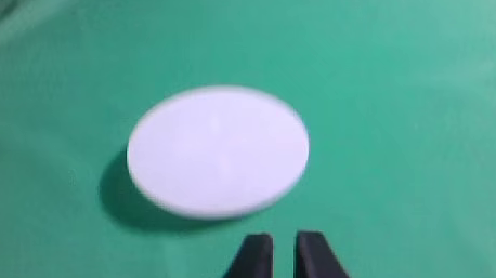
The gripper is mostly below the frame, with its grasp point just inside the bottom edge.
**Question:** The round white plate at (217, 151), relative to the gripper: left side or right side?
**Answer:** Left.

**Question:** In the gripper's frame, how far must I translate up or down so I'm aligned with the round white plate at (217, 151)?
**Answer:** Down: 6.5 cm.

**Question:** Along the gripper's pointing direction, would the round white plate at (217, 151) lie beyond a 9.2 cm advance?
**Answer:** yes

